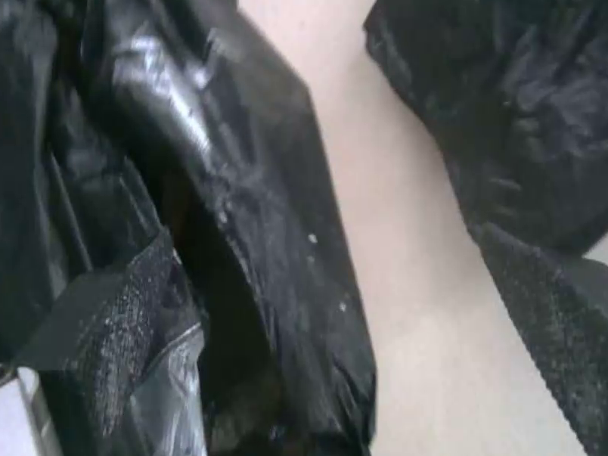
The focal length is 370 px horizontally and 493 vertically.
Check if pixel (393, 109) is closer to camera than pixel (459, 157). No.
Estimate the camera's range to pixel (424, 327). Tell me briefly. Roughly 513 millimetres.
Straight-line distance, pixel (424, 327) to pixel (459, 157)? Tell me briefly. It's about 200 millimetres.
